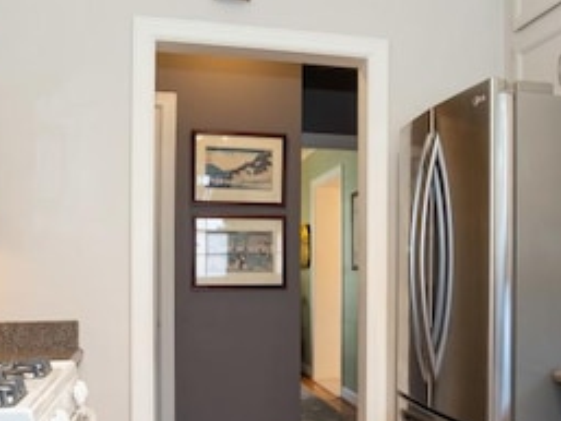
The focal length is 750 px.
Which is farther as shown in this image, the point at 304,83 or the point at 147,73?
the point at 304,83

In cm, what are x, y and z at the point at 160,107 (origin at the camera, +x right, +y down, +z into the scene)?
(-57, -50, 391)

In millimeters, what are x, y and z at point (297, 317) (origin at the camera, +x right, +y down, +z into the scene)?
(101, 578, 4008)

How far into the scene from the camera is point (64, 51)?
2807 mm

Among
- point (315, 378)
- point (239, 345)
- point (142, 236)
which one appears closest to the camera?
point (142, 236)

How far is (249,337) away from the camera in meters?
3.95

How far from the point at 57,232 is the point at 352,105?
7.96ft

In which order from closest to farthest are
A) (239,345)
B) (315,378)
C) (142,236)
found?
(142,236), (239,345), (315,378)

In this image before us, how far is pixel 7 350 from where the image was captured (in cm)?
265

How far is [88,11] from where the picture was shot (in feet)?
9.31

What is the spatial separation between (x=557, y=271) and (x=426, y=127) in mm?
696

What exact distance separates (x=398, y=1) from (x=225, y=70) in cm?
123

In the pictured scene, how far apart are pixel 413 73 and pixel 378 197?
526 mm

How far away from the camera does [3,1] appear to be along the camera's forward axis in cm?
280

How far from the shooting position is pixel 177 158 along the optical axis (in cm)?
398

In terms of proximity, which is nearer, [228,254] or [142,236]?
[142,236]

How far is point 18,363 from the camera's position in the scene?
7.24 ft

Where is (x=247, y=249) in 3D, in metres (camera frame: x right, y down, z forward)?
(-0.16, 0.21, 3.98)

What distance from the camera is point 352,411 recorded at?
6.21 metres

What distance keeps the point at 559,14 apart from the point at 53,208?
6.27 feet

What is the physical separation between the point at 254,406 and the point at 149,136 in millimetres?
1710

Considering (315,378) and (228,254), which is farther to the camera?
(315,378)

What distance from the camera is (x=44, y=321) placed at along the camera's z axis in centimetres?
271
